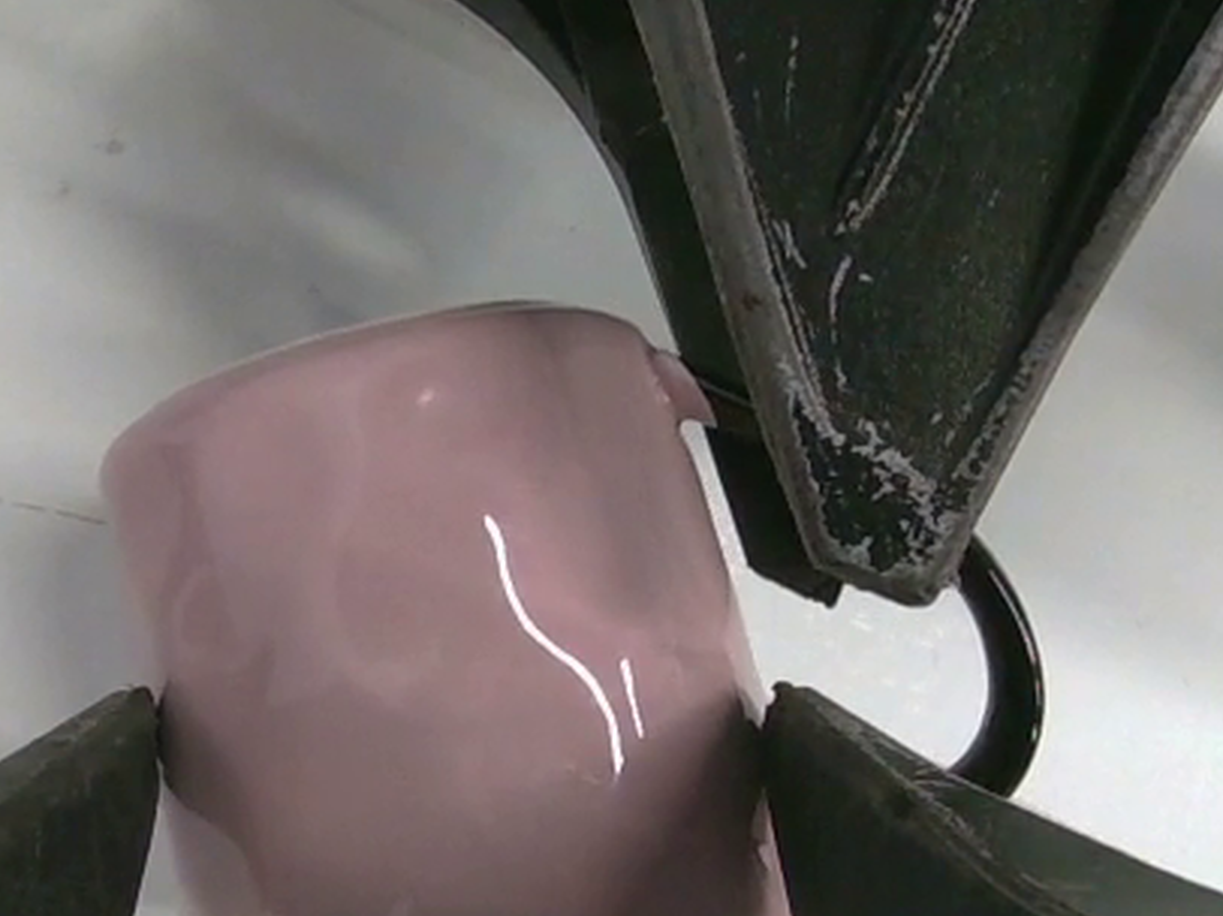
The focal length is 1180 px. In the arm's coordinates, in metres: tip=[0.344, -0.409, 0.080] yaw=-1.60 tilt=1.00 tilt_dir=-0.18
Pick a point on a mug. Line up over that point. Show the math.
Mug: at (468, 827)
Going straight down, the gripper lands at: (459, 718)
Gap right in the picture ≈ -0.004 m
Gap up in the picture ≈ -0.012 m
Picture right, in the arm's axes = (cos(yaw), sin(yaw)) = (cos(-1.60), sin(-1.60)) = (-0.029, -1.000)
Picture up, in the arm's axes = (-sin(yaw), cos(yaw)) = (1.000, -0.029)
Move = gap right × picture right + gap up × picture up = -0.004 × (-0.029, -1.000) + (-0.012) × (1.000, -0.029) = (-0.012, 0.004) m
New position = tip + move = (0.344, -0.409) + (-0.012, 0.004) = (0.332, -0.405) m
Distance to move = √((-0.012)² + 0.004²) = 0.013 m
Lined up before the move (within 0.02 m)? 0.013 < 0.02, so yes
